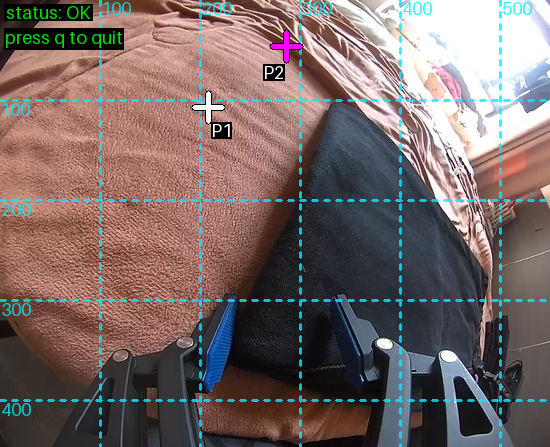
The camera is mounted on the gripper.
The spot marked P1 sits 16.0 centimetres from the camera.
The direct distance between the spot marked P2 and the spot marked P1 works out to 22.9 centimetres.
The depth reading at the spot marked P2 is 27.5 centimetres.
